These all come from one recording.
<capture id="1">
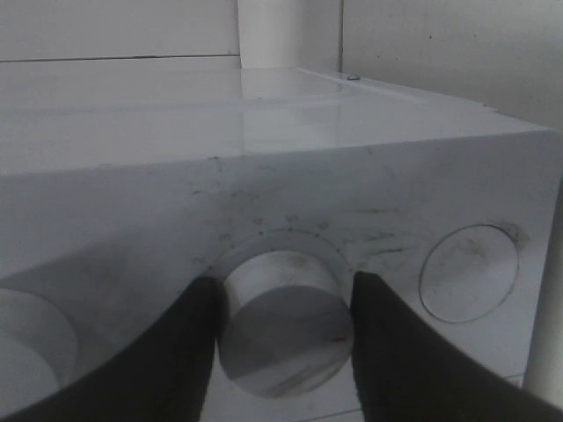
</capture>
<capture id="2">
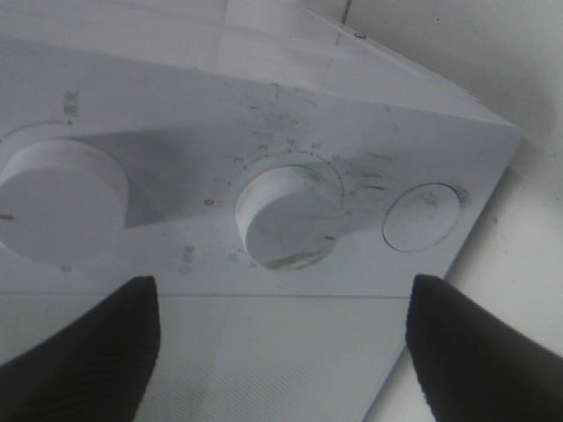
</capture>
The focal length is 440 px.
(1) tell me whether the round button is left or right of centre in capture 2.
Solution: right
